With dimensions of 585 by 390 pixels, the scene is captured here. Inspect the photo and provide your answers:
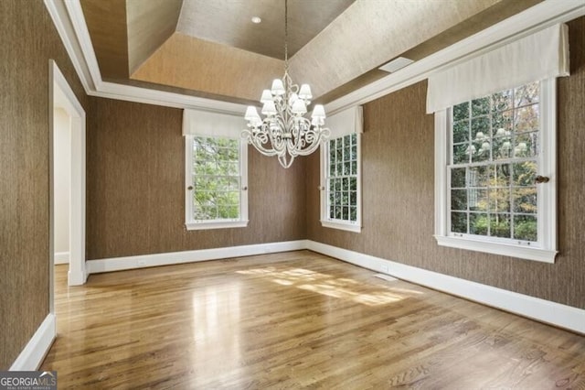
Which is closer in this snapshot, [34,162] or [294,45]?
[34,162]

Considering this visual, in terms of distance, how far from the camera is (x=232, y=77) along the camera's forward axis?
4.87m

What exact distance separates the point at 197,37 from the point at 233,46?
19.8 inches

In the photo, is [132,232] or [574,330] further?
[132,232]

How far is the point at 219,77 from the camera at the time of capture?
4.79 m

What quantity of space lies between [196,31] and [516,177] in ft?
13.7

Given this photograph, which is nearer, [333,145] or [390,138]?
[390,138]

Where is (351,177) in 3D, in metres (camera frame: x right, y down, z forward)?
(1.03, -0.31, 5.24)

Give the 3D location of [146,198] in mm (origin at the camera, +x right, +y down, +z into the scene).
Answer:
(-2393, 53, 4918)

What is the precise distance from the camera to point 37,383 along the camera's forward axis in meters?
1.81

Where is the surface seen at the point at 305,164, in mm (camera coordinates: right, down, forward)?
(286, -661, 6465)

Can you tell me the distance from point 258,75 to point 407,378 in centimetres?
453

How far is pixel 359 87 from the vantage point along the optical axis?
466 cm

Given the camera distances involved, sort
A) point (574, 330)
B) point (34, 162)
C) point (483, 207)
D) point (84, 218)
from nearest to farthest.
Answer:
point (34, 162) < point (574, 330) < point (483, 207) < point (84, 218)

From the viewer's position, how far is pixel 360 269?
15.7ft

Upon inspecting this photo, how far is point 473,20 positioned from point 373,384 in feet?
10.9

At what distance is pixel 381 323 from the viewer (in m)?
2.79

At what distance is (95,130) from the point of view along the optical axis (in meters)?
4.58

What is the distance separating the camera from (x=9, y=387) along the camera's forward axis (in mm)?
1636

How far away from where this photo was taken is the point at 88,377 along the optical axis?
1978mm

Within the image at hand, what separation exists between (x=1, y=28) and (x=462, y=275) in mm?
4452

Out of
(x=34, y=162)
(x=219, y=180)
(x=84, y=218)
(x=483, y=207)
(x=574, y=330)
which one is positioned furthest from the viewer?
(x=219, y=180)

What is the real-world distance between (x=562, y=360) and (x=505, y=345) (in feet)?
1.10
